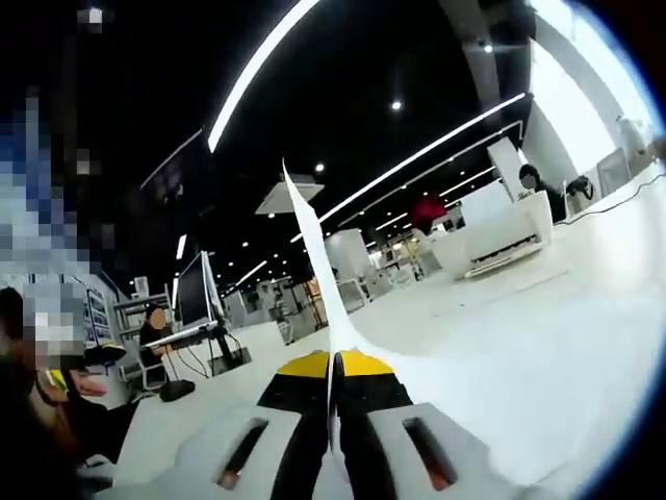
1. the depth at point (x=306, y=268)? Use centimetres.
Approximately 506.9 centimetres.
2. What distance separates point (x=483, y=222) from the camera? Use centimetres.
53.0 centimetres or so.
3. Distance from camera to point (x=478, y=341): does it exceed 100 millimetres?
Yes
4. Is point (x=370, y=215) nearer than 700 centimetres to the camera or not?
Yes
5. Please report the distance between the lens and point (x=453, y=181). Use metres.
Depth: 5.077 metres.
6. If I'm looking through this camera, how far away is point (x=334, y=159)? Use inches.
Estimated at 134.1 inches.
